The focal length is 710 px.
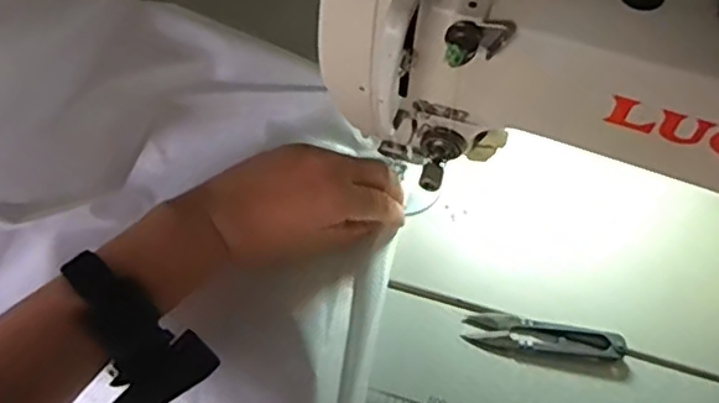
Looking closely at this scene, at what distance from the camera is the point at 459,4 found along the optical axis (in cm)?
33.6

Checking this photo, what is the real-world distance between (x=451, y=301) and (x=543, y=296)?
6.6 centimetres

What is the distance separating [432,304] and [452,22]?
22.2 centimetres

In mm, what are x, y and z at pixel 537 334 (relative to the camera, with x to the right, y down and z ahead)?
(120, 89, 480)

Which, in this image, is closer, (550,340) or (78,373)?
(78,373)

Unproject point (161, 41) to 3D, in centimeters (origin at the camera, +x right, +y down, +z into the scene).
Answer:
(-12.6, -10.2, 45.5)

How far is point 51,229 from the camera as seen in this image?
0.449 meters

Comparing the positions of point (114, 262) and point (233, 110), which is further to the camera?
point (233, 110)

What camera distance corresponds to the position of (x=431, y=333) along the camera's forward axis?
1.590 feet

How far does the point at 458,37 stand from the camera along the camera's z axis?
332mm

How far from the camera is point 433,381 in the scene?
471 millimetres

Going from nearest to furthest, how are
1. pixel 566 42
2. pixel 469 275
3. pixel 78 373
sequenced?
pixel 566 42 < pixel 78 373 < pixel 469 275

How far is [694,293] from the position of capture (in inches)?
19.98

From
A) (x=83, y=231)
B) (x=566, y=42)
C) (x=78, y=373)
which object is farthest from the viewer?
(x=83, y=231)

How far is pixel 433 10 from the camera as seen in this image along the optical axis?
1.109ft

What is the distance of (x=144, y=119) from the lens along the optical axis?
0.452m

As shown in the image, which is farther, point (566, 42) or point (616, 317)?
point (616, 317)

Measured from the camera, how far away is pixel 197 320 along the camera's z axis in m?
0.478

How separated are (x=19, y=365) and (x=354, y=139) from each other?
28.0 cm

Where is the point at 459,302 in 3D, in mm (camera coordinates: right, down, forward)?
(70, 70, 496)

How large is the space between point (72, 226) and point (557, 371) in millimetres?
330

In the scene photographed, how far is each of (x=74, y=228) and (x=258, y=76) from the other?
16.0cm

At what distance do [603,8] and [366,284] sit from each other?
0.237 meters
